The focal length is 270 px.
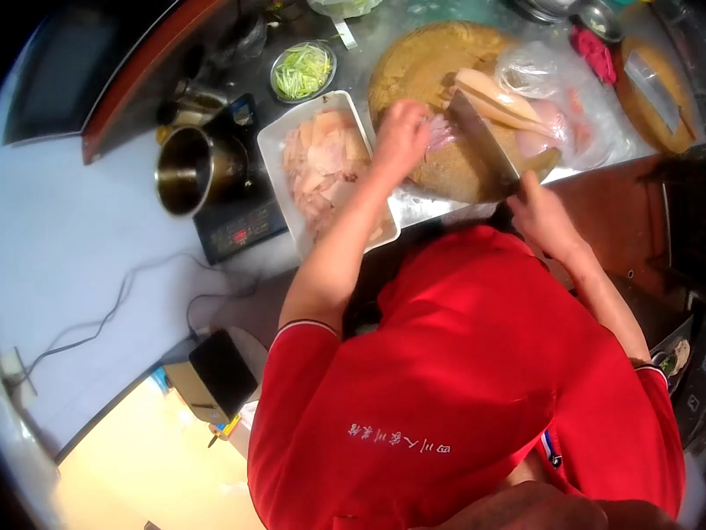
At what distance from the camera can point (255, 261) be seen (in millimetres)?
718

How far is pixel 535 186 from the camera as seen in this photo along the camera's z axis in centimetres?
31.0

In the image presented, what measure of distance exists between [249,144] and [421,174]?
0.408m

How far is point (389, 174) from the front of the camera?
395 mm

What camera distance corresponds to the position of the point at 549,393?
0.488ft

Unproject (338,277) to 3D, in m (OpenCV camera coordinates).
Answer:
(-0.021, 0.018, 0.391)

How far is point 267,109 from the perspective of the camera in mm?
582

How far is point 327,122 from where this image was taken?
533mm

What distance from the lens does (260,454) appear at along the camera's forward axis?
0.195 metres

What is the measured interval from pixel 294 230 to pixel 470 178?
14.53 inches

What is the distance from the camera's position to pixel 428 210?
0.570m

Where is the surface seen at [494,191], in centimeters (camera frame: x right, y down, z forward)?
(25.3, -13.5, 43.3)

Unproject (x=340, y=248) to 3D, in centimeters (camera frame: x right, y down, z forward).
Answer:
(-1.8, -2.4, 39.4)

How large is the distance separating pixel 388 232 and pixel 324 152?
0.218 metres

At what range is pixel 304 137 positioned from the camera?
21.48 inches
